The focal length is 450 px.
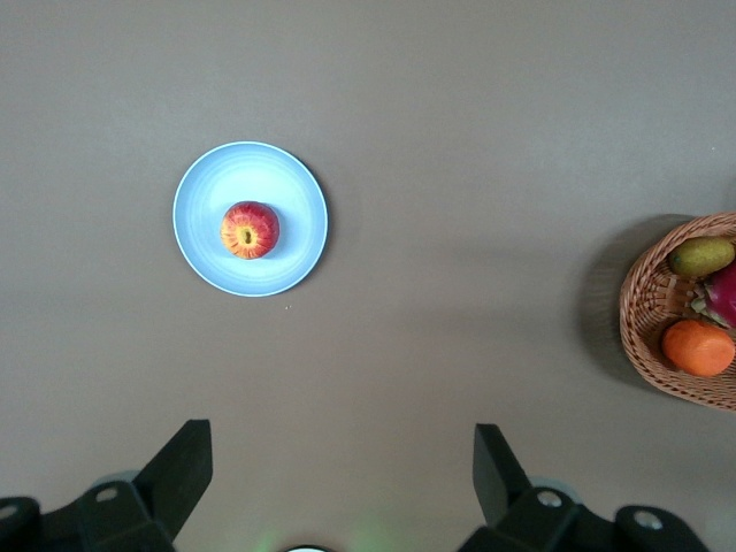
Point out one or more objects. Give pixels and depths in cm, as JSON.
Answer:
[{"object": "apple", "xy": [248, 230], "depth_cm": 53.4}]

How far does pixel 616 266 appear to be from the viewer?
1.999ft

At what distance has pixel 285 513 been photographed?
0.68 metres

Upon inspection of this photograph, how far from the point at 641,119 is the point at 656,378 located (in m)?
0.34

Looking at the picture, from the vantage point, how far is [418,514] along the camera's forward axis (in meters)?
0.68

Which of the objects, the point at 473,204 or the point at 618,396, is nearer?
the point at 473,204

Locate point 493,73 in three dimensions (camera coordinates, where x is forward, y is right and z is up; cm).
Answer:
(55.8, 15.4, 26.2)

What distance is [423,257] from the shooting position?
0.60 meters

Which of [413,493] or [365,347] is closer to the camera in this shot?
[365,347]

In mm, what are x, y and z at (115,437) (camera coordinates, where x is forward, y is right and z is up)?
(657, -381, -233)

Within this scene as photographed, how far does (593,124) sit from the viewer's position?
57.2 cm

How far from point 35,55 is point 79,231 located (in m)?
0.22

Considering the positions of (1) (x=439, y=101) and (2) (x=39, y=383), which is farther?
(2) (x=39, y=383)

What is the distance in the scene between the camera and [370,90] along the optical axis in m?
0.56

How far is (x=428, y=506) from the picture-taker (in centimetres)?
68.1

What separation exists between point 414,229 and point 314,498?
43.4 centimetres

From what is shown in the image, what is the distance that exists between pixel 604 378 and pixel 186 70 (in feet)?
2.31

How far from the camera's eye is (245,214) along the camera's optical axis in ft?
1.73
